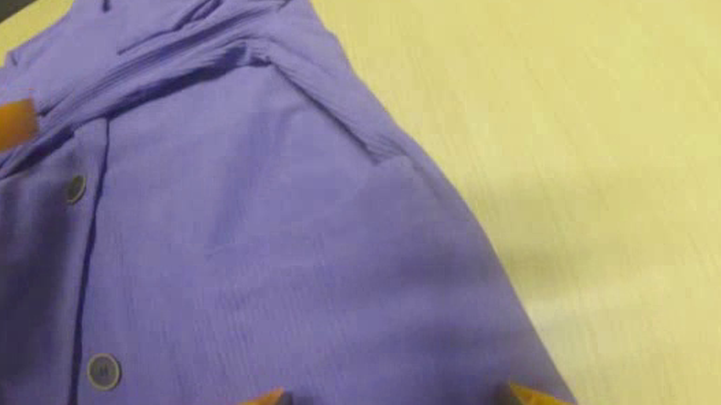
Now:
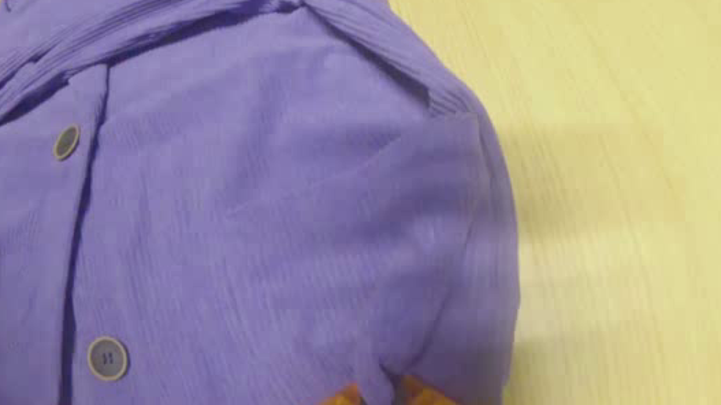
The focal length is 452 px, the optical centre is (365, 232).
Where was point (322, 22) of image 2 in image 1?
[286, 78]
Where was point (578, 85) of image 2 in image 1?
[510, 112]
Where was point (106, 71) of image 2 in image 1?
[105, 124]
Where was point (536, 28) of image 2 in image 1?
[475, 62]
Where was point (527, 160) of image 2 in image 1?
[459, 183]
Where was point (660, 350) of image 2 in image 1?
[588, 345]
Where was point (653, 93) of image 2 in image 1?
[584, 111]
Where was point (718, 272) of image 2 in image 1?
[649, 271]
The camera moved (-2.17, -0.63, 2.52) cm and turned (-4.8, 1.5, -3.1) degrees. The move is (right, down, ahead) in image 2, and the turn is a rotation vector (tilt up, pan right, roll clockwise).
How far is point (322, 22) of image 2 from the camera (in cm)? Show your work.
In image 1: (286, 78)
Lens distortion: too large to triangulate
Depth ≈ 17.7 cm
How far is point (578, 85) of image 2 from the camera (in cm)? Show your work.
In image 1: (510, 112)
Lens distortion: too large to triangulate
Depth ≈ 15.7 cm
